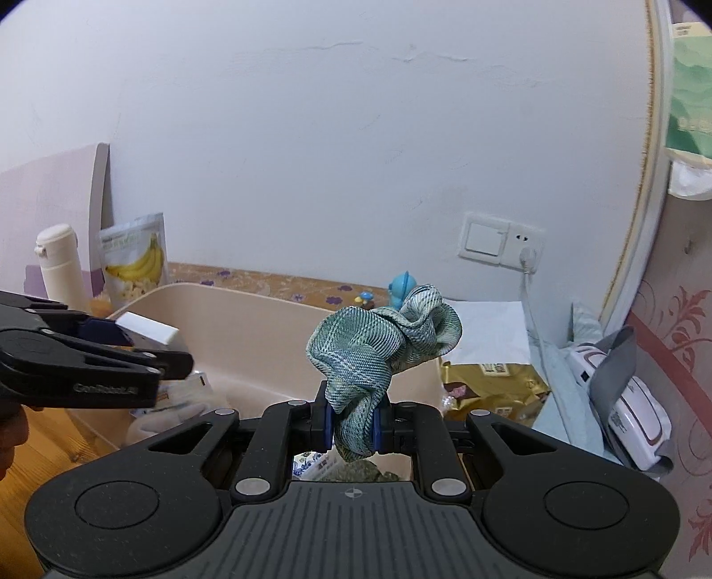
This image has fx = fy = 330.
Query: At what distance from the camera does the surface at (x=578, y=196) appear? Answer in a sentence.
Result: Looking through the camera, the surface at (x=578, y=196) is about 51.4 centimeters away.
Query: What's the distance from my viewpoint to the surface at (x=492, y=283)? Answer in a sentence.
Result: The distance from the camera to the surface at (x=492, y=283) is 62.5 centimeters.
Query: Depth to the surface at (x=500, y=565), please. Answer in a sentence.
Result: In camera coordinates, the surface at (x=500, y=565) has a depth of 3.6 centimeters.
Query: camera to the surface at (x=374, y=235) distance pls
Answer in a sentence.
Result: The z-distance from the camera to the surface at (x=374, y=235) is 60.3 centimeters.
